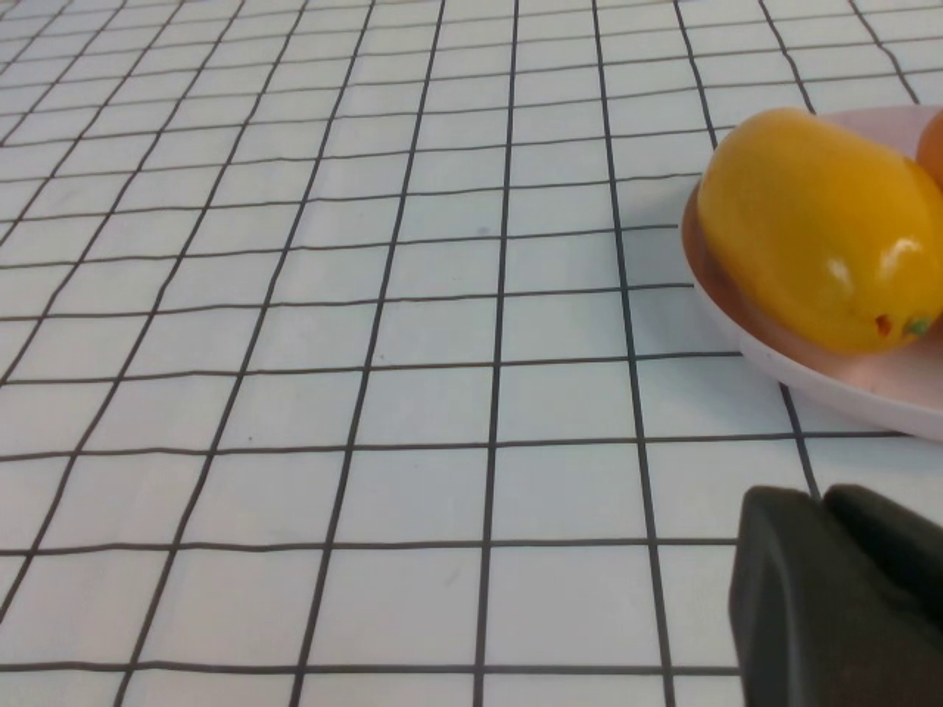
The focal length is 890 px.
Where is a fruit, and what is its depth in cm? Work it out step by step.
Location: (822, 221)
Edge pixels: (782, 323), (873, 141)
Size in pixels = sqrt((873 - 782)**2 + (323 - 141)**2) = 203 px
Physical size ~ 6.6 cm
Distance from the camera = focal length * physical size / size in pixels = 890 * 6.6 / 203 = 28.9 cm
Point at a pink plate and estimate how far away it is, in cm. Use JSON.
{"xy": [886, 383], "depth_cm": 28.9}
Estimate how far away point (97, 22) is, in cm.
66.8
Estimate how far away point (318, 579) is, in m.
0.265
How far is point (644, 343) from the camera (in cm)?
32.1
